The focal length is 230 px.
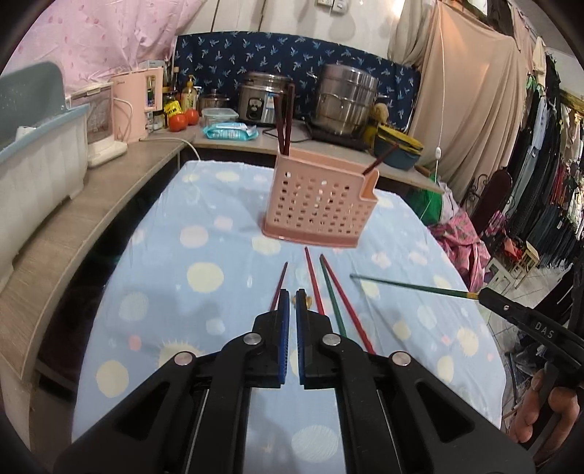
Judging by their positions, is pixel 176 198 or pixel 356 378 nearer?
pixel 356 378

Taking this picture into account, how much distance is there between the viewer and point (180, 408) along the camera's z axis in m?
0.043

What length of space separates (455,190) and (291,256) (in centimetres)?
142.1

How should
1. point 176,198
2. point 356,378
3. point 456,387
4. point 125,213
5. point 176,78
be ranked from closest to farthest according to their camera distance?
point 356,378 → point 456,387 → point 125,213 → point 176,198 → point 176,78

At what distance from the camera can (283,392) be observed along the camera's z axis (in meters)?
0.200

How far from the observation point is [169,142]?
0.568 metres

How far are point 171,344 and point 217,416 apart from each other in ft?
0.723

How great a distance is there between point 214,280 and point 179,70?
4.283ft

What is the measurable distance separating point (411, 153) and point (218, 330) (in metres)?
0.951

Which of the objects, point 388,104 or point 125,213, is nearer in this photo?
point 125,213

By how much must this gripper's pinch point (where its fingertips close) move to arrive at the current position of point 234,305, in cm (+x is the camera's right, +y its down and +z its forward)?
(-7.5, 5.4, 14.3)

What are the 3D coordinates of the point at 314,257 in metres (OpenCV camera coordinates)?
(0.037, 0.036, 0.375)

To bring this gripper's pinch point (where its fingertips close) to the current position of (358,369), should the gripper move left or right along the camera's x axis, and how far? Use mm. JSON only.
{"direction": "right", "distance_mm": 21}

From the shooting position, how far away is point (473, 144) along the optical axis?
98.2 cm

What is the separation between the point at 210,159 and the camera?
2.369 ft

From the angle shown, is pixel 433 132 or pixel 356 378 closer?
pixel 356 378

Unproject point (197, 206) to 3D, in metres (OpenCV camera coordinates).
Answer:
(-0.186, -0.060, 0.410)

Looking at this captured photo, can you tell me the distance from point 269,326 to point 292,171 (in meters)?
0.268

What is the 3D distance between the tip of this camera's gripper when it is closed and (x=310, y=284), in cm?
20.4

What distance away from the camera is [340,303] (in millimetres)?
312

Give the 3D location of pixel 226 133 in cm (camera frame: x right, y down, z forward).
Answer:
(-23.3, -36.3, 70.9)

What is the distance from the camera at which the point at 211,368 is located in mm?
65

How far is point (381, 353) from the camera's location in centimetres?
25.7

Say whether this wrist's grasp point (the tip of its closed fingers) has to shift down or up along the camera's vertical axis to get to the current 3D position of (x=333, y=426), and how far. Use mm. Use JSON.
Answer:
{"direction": "down", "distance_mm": 171}

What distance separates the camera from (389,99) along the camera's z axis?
1.034 metres

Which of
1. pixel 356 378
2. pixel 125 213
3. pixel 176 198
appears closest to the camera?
pixel 356 378

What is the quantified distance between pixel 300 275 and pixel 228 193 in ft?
0.824
